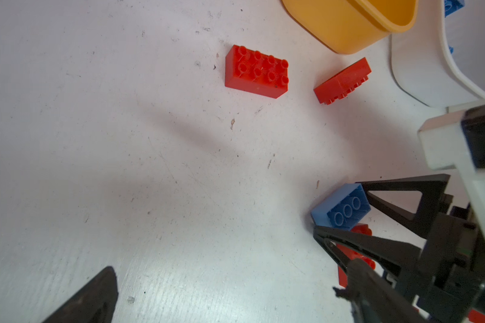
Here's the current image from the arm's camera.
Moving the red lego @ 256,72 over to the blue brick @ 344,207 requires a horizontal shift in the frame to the right.
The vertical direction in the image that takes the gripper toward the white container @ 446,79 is up.
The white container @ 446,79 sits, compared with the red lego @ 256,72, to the right in the photo.
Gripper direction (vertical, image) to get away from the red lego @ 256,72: down.
